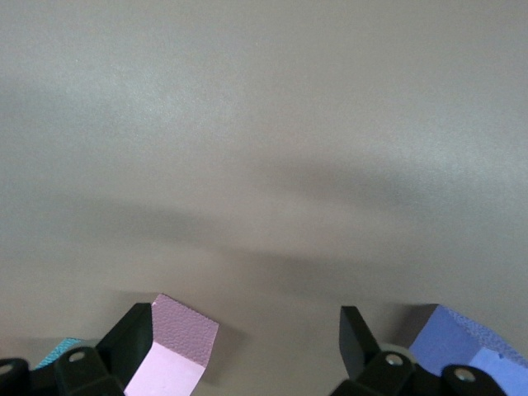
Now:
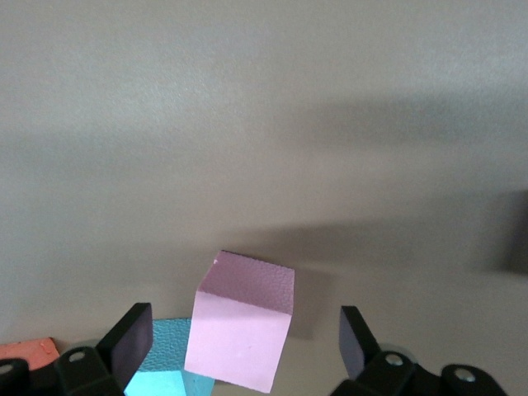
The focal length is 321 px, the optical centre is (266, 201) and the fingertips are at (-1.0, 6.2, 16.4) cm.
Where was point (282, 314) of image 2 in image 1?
[198, 365]
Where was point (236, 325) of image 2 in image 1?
[157, 367]
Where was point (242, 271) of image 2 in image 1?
[174, 318]
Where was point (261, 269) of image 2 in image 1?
[191, 318]
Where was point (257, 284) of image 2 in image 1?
[185, 333]
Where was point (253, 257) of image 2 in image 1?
[187, 306]
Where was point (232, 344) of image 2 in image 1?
[149, 382]
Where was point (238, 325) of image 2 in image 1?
[158, 367]
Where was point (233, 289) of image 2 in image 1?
[163, 334]
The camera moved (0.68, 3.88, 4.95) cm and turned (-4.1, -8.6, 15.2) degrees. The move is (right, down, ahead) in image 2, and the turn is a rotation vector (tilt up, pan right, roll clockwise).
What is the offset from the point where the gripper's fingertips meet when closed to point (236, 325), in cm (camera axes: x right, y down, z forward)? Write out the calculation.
Same point in image 1: (157, 367)
Lens distortion: small
With the camera's turn undone = (157, 367) rotated by (4.1, 8.6, -15.2) degrees = (252, 350)
Parallax in y = 350 - 325 = 25 px
Pixels from centre = 350 - 201 = 149 px
Depth = (focal length * move down - pixels from centre * move ahead) / parallax = (321 * 3.88 - 149 * 4.95) / 25 = (1245.48 - 737.55) / 25 = 507.93 / 25 = 20.3 cm
Right of the camera = (x - centre x) * depth / focal length = (236 - 266) * 20.3 / 321 = -1.9 cm
Down from the camera = (y - centre y) * depth / focal length = (325 - 201) * 20.3 / 321 = 7.8 cm
Offset = (right, down, depth) - fingertips = (-1.9, 7.8, 20.3) - (-1.0, 6.2, 16.4) = (-0.9, 1.6, 3.9) cm
Between the fingers? no
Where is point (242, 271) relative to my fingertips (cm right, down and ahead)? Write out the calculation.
Same point in image 1: (174, 318)
Lens distortion: small
With the camera's turn undone = (174, 318) rotated by (4.1, 8.6, -15.2) degrees = (254, 303)
Parallax in y = 303 - 271 = 32 px
Pixels from centre = 303 - 201 = 102 px
Depth = (focal length * move down - pixels from centre * move ahead) / parallax = (321 * 3.88 - 102 * 4.95) / 32 = (1245.48 - 504.9) / 32 = 740.58 / 32 = 23.1 cm
Right of the camera = (x - centre x) * depth / focal length = (242 - 266) * 23.1 / 321 = -1.7 cm
Down from the camera = (y - centre y) * depth / focal length = (271 - 201) * 23.1 / 321 = 5.0 cm
Offset = (right, down, depth) - fingertips = (-1.7, 5.0, 23.1) - (-1.0, 6.2, 16.4) = (-0.7, -1.2, 6.7) cm
Between the fingers? no
